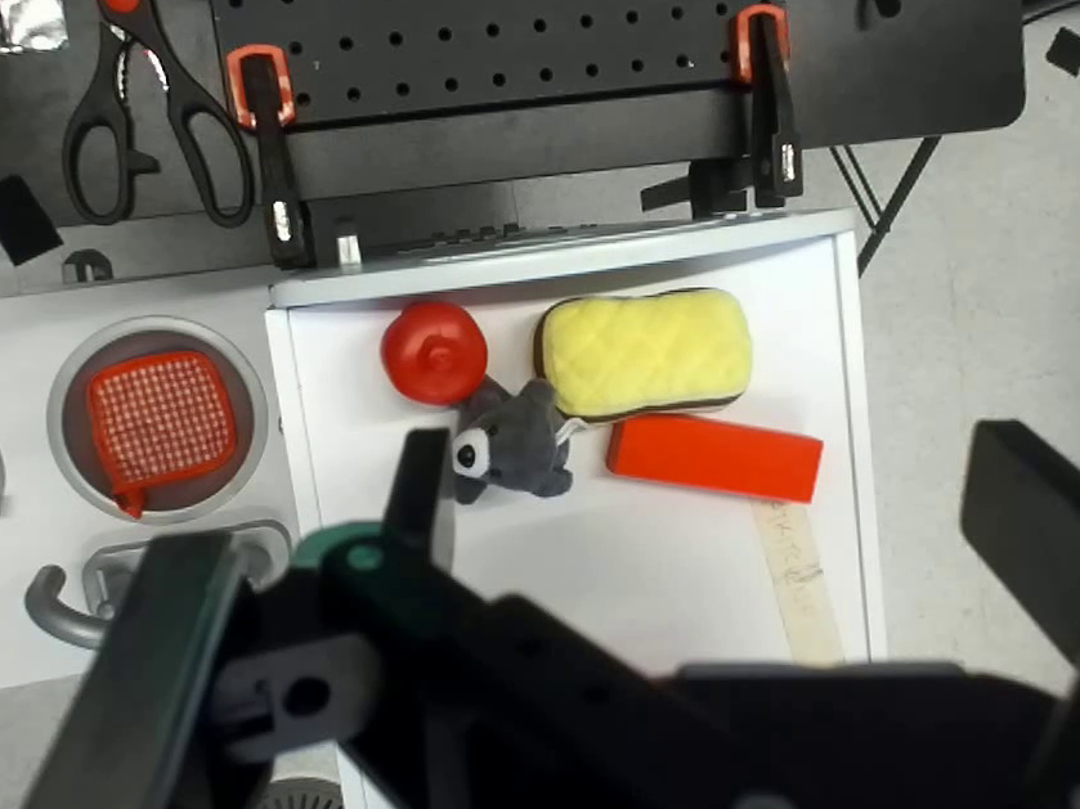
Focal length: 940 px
A gripper closing on the yellow plush block at (632, 353) needs an opening of about 4.4 centimeters.
Judging from the image, the yellow plush block at (632, 353) is about 8.5 centimeters long.
In this image, the depth of the yellow plush block at (632, 353) is roughly 36.0 centimeters.
The distance from the camera to the grey plush animal at (512, 427) comes out to 35.3 centimeters.
